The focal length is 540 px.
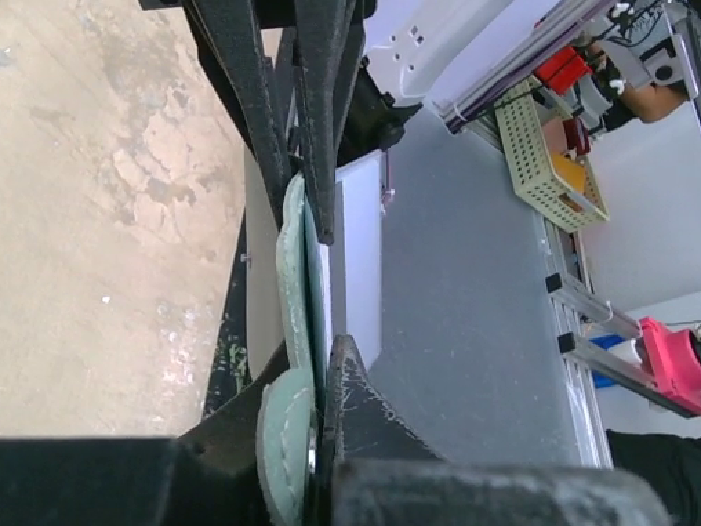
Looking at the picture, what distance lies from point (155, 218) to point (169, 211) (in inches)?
0.69

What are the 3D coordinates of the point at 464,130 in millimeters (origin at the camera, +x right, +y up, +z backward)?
(204, 238, -960)

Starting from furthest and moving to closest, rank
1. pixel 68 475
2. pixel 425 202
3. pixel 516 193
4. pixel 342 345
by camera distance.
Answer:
pixel 516 193 > pixel 425 202 > pixel 342 345 > pixel 68 475

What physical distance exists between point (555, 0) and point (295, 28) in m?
0.80

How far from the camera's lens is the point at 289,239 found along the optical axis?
0.11m

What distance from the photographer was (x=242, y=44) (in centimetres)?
12.5

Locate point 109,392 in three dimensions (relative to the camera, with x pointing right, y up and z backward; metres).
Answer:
(-0.174, -0.094, -0.388)

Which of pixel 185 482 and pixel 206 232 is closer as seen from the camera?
pixel 185 482

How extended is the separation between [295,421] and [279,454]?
15 millimetres

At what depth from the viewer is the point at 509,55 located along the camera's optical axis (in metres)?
0.85

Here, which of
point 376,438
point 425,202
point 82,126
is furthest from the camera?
point 425,202

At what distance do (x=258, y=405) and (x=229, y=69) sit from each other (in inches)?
3.12

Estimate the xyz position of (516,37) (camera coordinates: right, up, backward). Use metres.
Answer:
(0.261, 0.353, -0.833)

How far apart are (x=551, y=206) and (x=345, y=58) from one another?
2.925 feet

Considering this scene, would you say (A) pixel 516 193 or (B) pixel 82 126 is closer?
(B) pixel 82 126

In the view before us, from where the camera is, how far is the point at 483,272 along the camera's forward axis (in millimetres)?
785

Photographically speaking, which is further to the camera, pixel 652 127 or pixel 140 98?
pixel 652 127

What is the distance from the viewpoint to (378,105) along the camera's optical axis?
21.31 inches

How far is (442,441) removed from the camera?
575 mm

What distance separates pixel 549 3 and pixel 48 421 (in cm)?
82.2

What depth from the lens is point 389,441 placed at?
0.08 meters

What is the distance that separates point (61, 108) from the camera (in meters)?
0.47

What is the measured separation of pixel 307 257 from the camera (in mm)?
119
